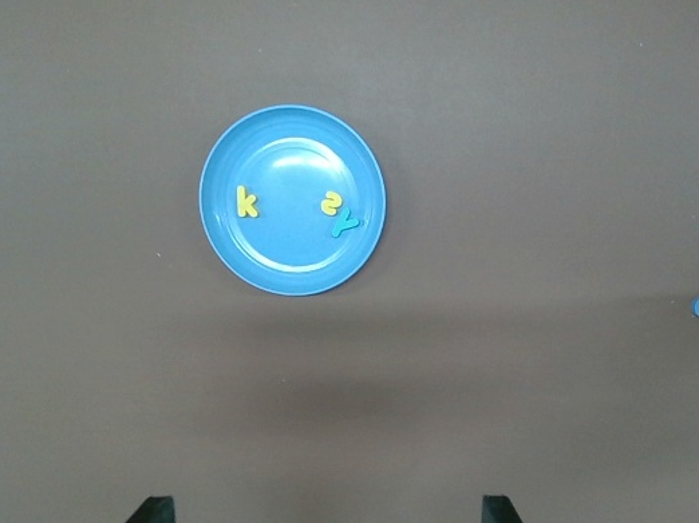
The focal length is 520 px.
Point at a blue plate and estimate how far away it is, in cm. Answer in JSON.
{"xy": [292, 178], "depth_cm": 55.9}
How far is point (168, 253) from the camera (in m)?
0.59
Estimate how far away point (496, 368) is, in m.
0.61
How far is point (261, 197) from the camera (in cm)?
56.4
